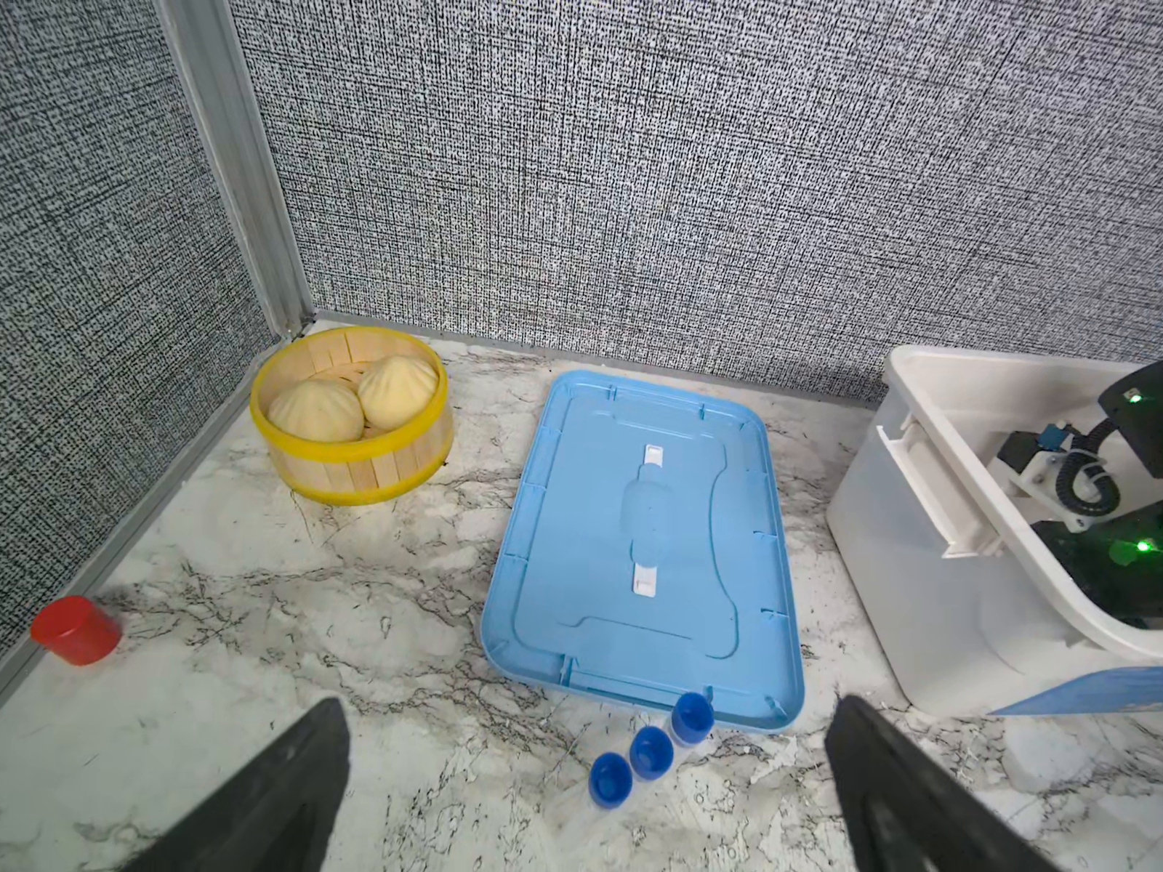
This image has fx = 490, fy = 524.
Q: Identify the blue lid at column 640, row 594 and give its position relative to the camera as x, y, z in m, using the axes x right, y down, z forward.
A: (0.044, 0.114, 0.402)
